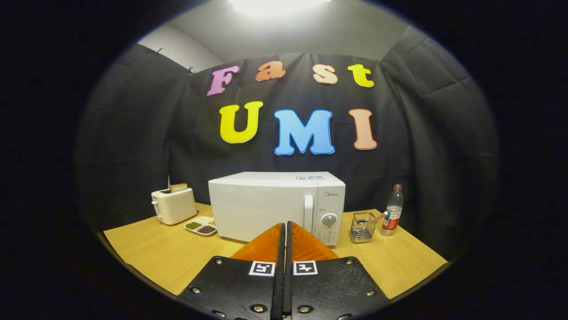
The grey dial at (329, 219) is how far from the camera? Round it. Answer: 0.32 metres
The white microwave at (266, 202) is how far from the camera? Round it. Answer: 0.35 metres
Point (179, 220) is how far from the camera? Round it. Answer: 0.47 metres
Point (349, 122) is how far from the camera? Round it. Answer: 0.77 metres
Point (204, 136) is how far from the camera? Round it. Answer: 0.85 metres
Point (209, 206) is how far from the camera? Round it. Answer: 0.75 metres
